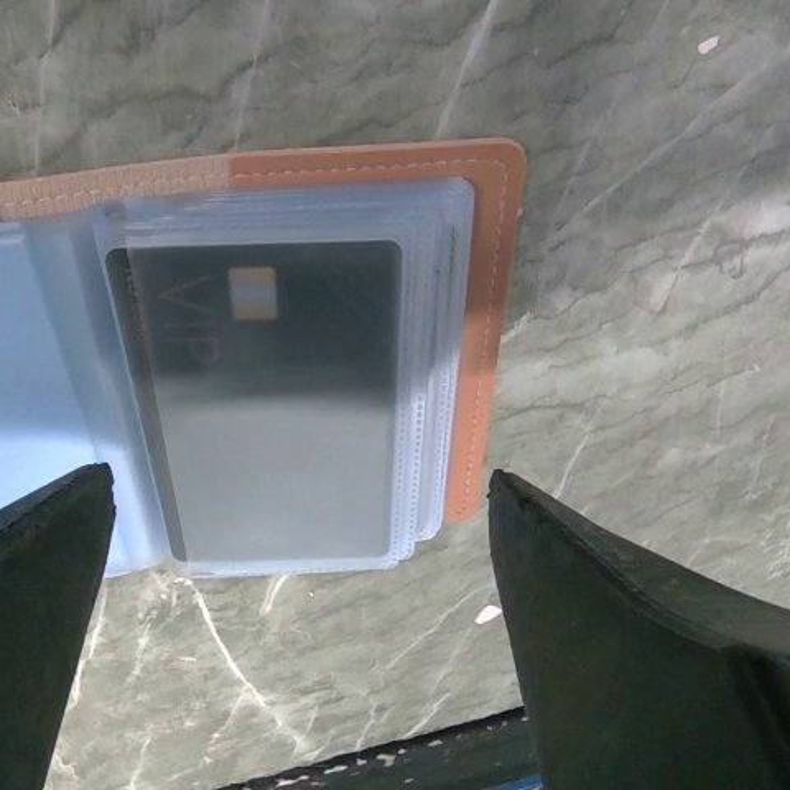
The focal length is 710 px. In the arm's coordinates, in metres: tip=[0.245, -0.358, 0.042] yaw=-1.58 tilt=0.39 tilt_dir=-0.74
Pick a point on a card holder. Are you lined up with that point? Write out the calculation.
Card holder: at (196, 338)
Spot straight below the gripper: (288, 453)
Offset right in the picture ≈ -0.017 m
Offset up in the picture ≈ 0.031 m
Picture right, in the arm's axes = (cos(yaw), sin(yaw)) = (cos(-1.58), sin(-1.58)) = (-0.009, -1.000)
Picture up, in the arm's axes = (-sin(yaw), cos(yaw)) = (1.000, -0.009)
Move = offset right · picture right + offset up · picture up = -0.017 · (-0.009, -1.000) + 0.031 · (1.000, -0.009) = (0.031, 0.017) m
Goal = tip + move = (0.245, -0.358) + (0.031, 0.017) = (0.276, -0.341) m
Length of the move = √(0.031² + 0.017²) = 0.035 m
Lined up (within 0.02 m)? 0.035 ≥ 0.02, so no
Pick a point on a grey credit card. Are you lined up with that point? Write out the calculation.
Grey credit card: at (259, 320)
Spot straight below the gripper: (288, 453)
Offset right in the picture ≈ -0.005 m
Offset up in the picture ≈ 0.034 m
Picture right, in the arm's axes = (cos(yaw), sin(yaw)) = (cos(-1.58), sin(-1.58)) = (-0.009, -1.000)
Picture up, in the arm's axes = (-sin(yaw), cos(yaw)) = (1.000, -0.009)
Move = offset right · picture right + offset up · picture up = -0.005 · (-0.009, -1.000) + 0.034 · (1.000, -0.009) = (0.034, 0.005) m
Goal = tip + move = (0.245, -0.358) + (0.034, 0.005) = (0.279, -0.353) m
Length of the move = √(0.034² + 0.005²) = 0.034 m
Lined up (within 0.02 m)? 0.034 ≥ 0.02, so no
